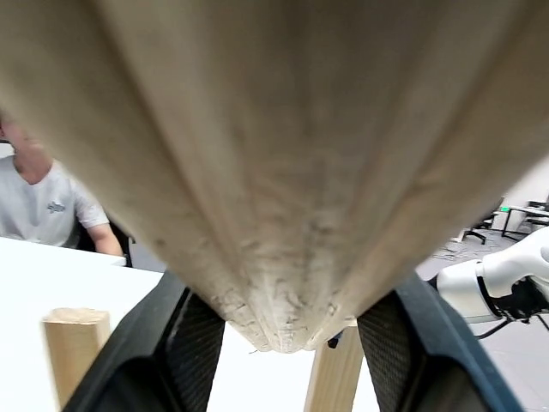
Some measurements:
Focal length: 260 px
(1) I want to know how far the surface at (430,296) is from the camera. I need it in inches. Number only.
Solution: 2.5
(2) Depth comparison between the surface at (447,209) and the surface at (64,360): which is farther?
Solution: surface at (64,360)
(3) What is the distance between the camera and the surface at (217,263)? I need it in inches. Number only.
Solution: 2.1
